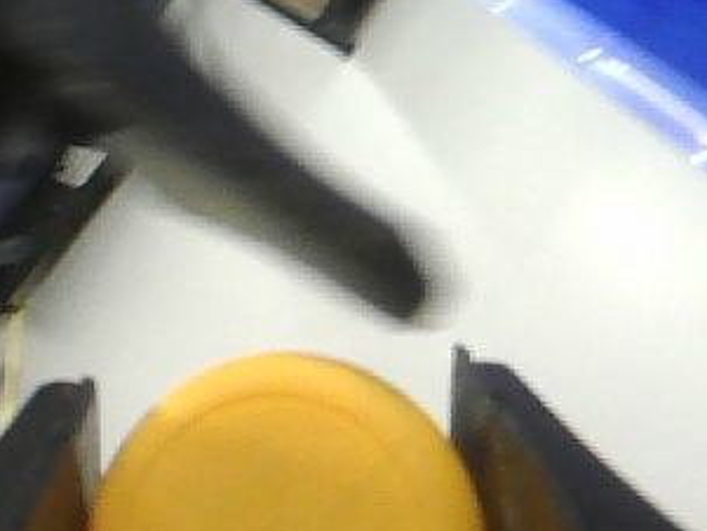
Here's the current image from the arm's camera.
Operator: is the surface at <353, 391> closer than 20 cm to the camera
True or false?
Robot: True
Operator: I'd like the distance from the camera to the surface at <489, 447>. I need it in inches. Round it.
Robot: 4
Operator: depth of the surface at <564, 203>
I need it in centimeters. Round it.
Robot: 200
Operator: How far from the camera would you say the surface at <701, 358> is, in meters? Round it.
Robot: 1.62
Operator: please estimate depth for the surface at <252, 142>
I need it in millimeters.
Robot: 154
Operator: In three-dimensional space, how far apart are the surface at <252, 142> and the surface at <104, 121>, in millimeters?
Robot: 23
